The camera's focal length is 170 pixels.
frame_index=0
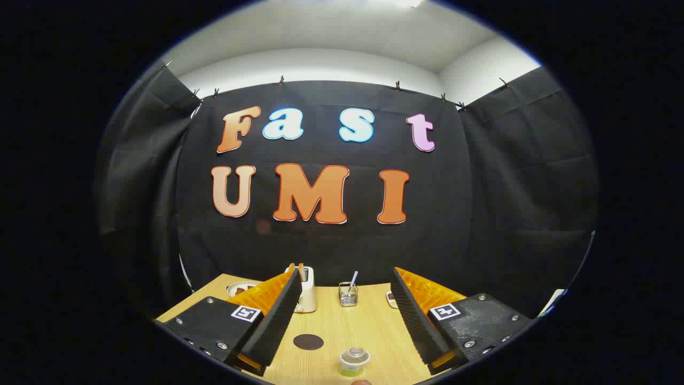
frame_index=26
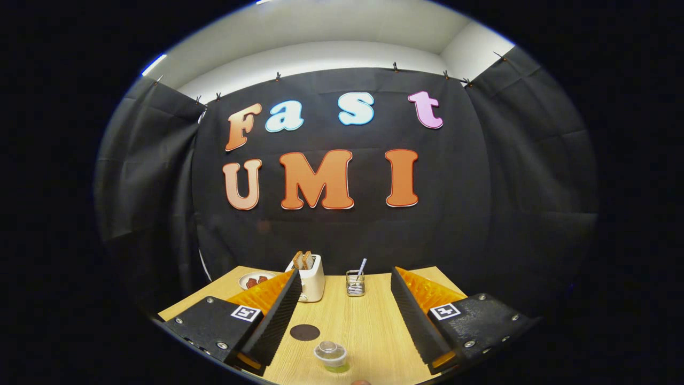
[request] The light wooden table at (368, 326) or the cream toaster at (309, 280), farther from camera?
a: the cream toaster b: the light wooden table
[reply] a
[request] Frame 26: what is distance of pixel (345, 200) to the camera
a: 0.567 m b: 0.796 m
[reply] b
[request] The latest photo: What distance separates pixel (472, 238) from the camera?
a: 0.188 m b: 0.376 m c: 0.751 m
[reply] c
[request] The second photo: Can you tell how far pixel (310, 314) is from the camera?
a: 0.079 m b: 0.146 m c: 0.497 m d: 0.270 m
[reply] c
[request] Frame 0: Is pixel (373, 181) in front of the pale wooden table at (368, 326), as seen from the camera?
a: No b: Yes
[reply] a
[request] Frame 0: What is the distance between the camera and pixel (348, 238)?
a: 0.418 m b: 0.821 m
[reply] b
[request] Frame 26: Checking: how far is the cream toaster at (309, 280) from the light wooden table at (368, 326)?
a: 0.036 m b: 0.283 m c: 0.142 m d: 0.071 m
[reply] b
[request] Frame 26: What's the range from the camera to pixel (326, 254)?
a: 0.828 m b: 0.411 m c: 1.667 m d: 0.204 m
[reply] a
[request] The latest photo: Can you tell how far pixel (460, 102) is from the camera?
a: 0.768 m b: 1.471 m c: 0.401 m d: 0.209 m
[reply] a
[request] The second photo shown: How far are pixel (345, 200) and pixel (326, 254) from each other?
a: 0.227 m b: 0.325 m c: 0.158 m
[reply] b
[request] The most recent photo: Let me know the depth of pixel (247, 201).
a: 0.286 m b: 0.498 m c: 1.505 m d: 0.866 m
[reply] d
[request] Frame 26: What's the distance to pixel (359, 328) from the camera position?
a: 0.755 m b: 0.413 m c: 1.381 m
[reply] b
